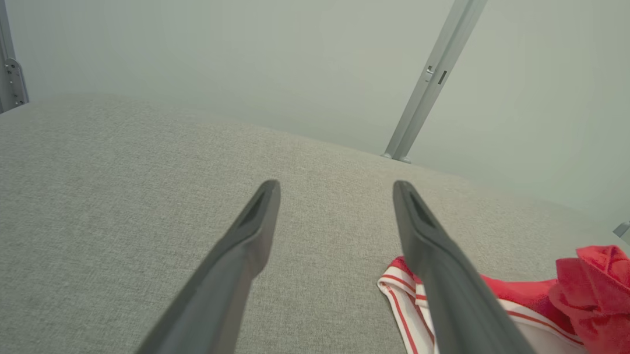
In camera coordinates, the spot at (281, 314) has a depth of 8.3 in.
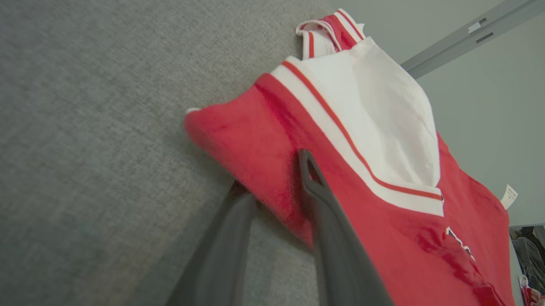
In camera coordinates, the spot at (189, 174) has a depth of 3.4 in.
